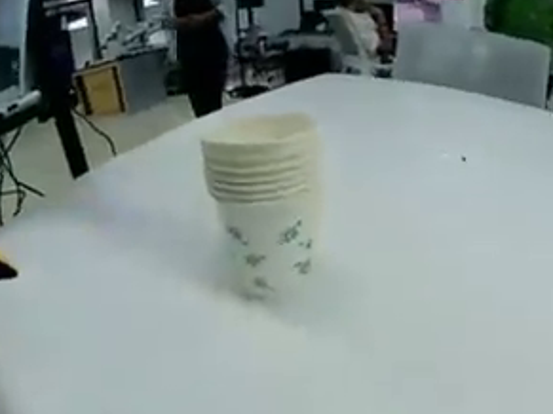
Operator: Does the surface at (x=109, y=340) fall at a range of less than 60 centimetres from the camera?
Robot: yep
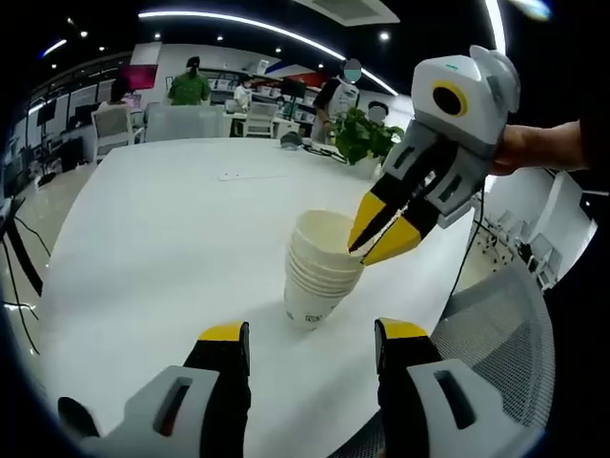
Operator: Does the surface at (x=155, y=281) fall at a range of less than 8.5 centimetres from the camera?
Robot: nope
